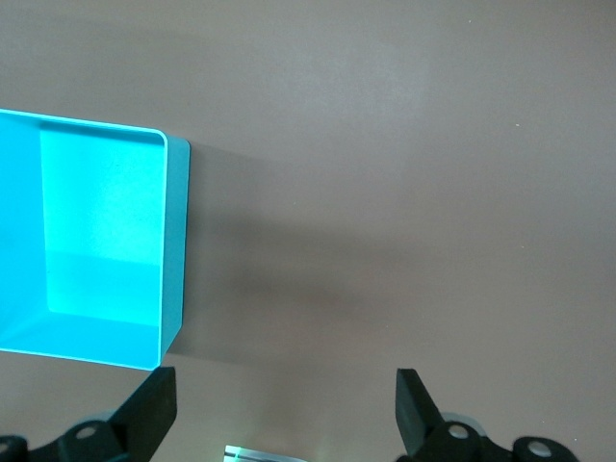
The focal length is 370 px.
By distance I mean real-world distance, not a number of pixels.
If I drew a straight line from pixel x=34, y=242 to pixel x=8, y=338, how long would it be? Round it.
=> My estimate is 14 cm.
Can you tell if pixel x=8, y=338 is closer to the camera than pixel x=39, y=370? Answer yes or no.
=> yes
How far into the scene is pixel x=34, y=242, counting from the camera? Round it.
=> 56 cm, roughly.
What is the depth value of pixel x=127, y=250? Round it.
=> Maybe 58 cm.
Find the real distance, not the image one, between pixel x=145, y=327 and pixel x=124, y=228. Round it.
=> Just about 16 cm.
